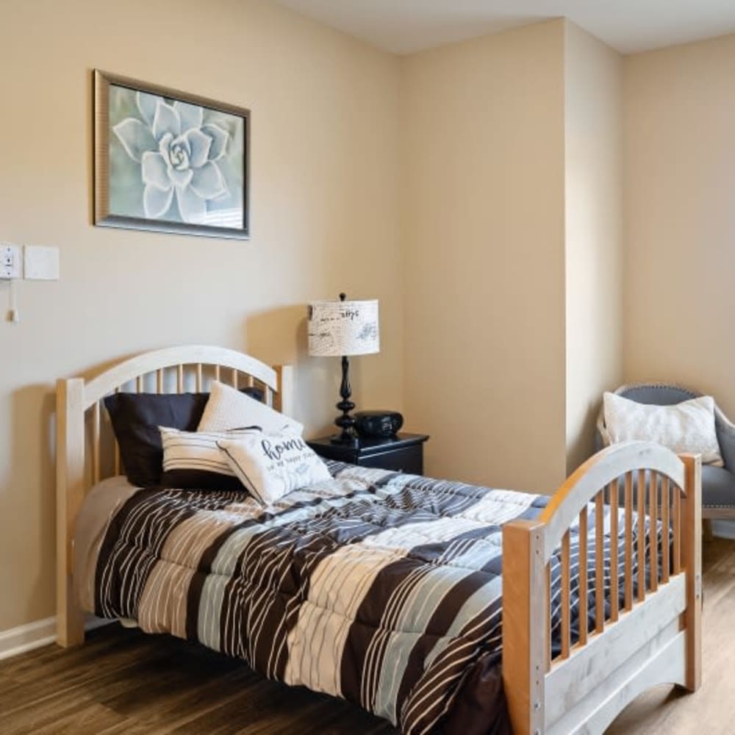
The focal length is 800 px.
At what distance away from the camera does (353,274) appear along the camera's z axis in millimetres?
4160

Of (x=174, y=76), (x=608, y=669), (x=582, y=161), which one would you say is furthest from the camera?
(x=582, y=161)

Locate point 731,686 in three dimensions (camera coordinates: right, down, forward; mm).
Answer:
(1149, 1008, 2512)

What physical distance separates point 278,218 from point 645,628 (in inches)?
94.7

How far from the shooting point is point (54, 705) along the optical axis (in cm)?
241

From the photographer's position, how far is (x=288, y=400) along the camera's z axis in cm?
366

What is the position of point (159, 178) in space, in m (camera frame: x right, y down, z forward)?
(-0.83, -0.76, 3.20)

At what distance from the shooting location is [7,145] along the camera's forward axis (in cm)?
274

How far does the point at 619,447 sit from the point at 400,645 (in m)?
0.77

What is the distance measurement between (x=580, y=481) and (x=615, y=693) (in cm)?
59

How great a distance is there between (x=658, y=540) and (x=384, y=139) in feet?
8.90

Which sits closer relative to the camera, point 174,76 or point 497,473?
point 174,76

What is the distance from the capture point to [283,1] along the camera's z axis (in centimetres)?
362

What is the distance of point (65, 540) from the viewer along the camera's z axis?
285 centimetres

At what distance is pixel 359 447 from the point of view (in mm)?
3619

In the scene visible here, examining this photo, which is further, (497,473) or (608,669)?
(497,473)

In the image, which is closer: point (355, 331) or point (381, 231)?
point (355, 331)

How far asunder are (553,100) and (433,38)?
73 centimetres

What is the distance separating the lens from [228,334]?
353cm

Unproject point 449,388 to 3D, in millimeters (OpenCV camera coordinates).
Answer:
(444, 114, 4312)

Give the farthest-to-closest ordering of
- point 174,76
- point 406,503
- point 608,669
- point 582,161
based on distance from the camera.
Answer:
1. point 582,161
2. point 174,76
3. point 406,503
4. point 608,669

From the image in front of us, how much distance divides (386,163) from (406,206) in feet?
0.85

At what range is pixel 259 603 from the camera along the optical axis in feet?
7.16
